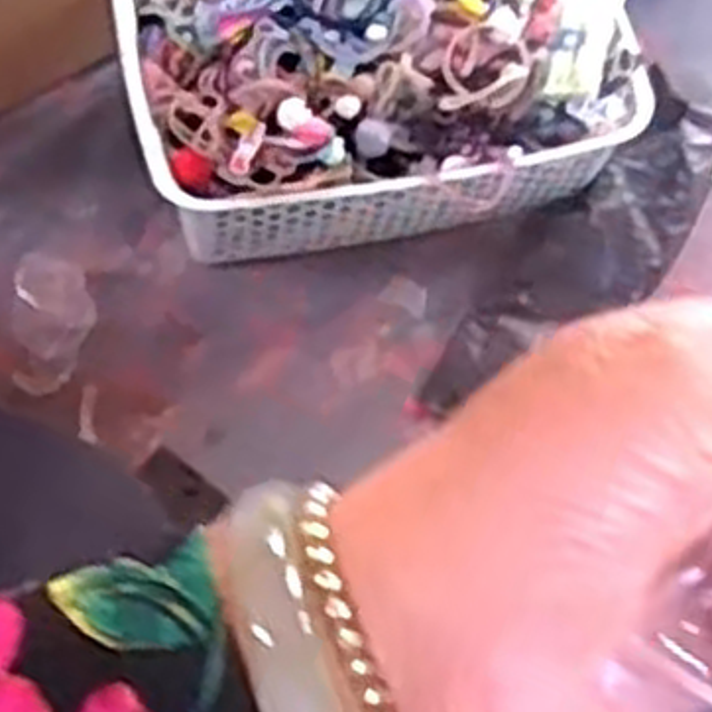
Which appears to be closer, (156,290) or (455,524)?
(455,524)

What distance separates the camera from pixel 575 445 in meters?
0.258

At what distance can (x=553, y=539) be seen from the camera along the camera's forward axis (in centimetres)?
25.6

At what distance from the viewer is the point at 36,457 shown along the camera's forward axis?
0.401 metres

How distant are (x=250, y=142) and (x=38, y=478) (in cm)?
43.9

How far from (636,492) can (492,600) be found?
3.1cm

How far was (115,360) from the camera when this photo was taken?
85.2cm

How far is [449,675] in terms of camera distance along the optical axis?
263mm

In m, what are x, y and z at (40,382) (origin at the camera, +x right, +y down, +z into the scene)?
(-0.186, 0.016, 0.851)

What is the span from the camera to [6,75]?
901 millimetres

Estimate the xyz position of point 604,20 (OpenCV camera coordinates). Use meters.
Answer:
(0.144, -0.195, 0.846)

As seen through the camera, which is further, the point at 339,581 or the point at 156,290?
the point at 156,290

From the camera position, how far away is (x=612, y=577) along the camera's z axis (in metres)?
0.260

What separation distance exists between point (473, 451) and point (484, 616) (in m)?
0.029

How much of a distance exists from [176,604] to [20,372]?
0.620 m

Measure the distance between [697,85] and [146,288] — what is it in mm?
395

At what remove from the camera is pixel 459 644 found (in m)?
0.260

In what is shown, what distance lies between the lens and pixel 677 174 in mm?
922

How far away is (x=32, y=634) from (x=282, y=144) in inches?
22.43

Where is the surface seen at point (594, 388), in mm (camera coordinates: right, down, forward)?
(42, 6, 261)

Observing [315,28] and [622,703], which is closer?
[622,703]
